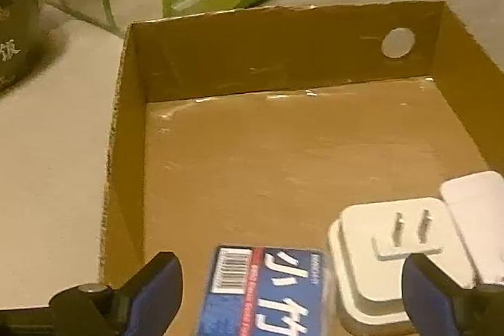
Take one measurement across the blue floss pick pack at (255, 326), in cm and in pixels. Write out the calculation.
Actual size ≈ 4.9 cm
Endpoints: (197, 325), (324, 328)
Size in pixels = √((324 − 197)² + (328 − 325)²) = 127 px
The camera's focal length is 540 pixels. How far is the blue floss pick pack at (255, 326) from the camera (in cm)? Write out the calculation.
Distance from the camera = focal length × actual size ÷ size in pixels = 540 × 4.9 ÷ 127 = 20.8 cm
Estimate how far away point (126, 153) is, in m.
0.261
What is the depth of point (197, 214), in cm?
28.7
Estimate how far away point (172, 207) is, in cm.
29.0
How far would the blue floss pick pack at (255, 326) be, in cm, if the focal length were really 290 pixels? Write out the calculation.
Distance from the camera = focal length × actual size ÷ size in pixels = 290 × 4.9 ÷ 127 = 11.2 cm
